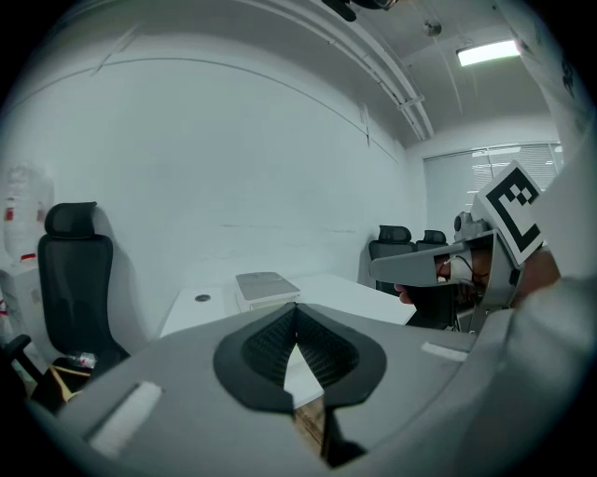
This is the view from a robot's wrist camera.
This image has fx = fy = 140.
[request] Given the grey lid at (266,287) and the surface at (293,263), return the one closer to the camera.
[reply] grey lid at (266,287)
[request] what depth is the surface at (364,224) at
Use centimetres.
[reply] 125.0
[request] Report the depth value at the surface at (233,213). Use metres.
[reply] 0.673
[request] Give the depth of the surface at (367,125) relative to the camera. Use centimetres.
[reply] 132.1
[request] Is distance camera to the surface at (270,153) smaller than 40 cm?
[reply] no
